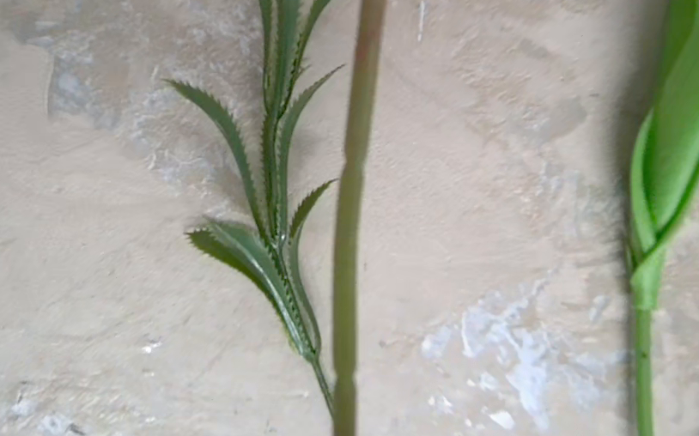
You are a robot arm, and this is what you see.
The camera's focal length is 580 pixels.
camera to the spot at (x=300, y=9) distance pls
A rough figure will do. The spot at (x=300, y=9) sits about 6 in away.
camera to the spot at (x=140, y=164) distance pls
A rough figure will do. The spot at (x=140, y=164) sits about 7 in away.
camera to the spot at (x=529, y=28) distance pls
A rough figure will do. The spot at (x=529, y=28) sits about 7 in away.
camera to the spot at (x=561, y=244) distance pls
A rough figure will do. The spot at (x=561, y=244) sits about 8 in away.
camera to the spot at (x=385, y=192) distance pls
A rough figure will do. The spot at (x=385, y=192) sits about 7 in away.
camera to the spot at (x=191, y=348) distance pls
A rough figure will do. The spot at (x=191, y=348) sits about 7 in away.
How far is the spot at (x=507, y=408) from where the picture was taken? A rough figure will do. The camera is 8 in from the spot at (x=507, y=408).
